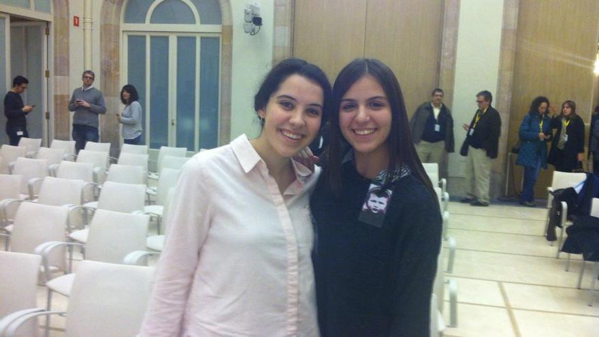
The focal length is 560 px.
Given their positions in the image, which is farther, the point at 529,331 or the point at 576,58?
the point at 576,58

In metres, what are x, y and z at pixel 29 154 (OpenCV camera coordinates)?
(-3.72, -0.19, 7.69)

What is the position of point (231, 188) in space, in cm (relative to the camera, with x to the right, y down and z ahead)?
(-18, 5, 145)

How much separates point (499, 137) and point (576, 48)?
1963 mm

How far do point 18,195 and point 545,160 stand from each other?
726cm

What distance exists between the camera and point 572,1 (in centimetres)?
892

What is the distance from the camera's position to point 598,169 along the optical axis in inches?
358

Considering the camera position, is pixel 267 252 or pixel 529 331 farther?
pixel 529 331

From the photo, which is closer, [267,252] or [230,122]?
[267,252]

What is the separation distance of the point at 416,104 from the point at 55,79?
21.5 feet

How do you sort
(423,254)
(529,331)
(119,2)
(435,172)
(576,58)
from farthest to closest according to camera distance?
1. (119,2)
2. (576,58)
3. (435,172)
4. (529,331)
5. (423,254)

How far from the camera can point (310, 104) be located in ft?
5.02

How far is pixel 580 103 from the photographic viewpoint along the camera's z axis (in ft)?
29.6

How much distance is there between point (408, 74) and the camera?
972cm

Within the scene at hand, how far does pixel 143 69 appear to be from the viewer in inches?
428

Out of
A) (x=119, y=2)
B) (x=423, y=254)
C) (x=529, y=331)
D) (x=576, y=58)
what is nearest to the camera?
(x=423, y=254)

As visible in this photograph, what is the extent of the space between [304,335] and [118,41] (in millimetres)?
10317

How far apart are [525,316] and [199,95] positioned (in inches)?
310

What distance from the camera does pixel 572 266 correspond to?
552cm

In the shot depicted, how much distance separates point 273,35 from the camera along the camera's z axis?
9.92 meters

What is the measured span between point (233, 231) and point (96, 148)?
281 inches

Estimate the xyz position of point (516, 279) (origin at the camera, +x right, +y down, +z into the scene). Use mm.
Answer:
(1950, 995, 5004)

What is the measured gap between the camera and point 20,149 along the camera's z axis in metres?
7.11
